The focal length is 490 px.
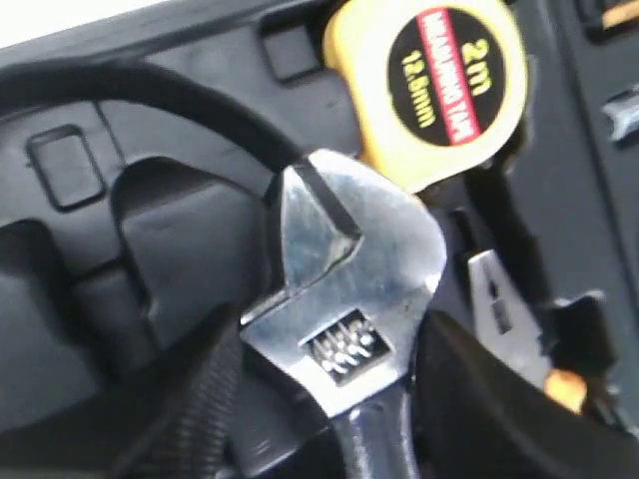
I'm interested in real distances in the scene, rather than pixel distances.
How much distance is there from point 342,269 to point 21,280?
3.00 inches

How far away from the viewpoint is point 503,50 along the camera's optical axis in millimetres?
154

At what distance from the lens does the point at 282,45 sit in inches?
5.53

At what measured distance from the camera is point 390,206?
11.6cm

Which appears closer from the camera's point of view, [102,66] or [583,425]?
[583,425]

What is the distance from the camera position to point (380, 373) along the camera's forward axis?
0.119 metres

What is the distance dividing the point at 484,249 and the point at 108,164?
12.2 cm

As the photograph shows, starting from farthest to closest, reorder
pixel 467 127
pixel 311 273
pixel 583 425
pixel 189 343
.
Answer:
pixel 467 127 → pixel 311 273 → pixel 189 343 → pixel 583 425

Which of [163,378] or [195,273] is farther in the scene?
[195,273]

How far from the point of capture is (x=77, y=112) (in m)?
0.136

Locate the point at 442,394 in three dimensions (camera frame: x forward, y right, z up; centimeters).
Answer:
(9.9, 2.5, -3.5)

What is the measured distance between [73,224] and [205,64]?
57mm

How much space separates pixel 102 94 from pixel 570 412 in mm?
130

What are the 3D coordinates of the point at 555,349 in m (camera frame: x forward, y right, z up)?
(0.180, 0.086, -0.048)

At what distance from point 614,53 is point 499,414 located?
0.159 meters

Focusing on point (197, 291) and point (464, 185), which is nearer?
point (197, 291)

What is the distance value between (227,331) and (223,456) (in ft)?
0.184

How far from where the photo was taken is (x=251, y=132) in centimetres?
14.1

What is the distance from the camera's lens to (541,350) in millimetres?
175

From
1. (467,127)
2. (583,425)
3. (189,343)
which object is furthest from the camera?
(467,127)

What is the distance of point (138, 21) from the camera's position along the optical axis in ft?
0.405

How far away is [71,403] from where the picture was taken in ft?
0.404

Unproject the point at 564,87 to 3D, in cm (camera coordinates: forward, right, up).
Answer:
(16.7, 8.3, 4.4)
